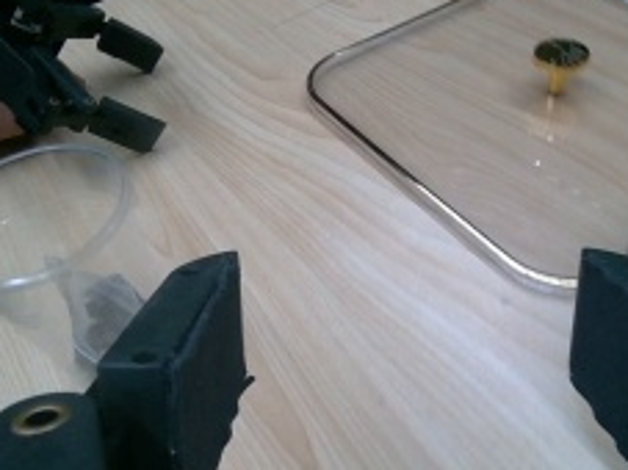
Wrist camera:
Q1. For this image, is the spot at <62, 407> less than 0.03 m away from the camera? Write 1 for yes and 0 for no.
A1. 0

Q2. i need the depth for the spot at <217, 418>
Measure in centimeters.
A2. Depth: 8.3 cm.

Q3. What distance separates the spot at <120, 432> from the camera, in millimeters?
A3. Close to 70 mm.

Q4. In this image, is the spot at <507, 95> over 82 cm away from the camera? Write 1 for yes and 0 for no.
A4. 0

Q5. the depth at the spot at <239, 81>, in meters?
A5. Roughly 0.427 m.

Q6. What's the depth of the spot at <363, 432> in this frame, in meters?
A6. Depth: 0.236 m.

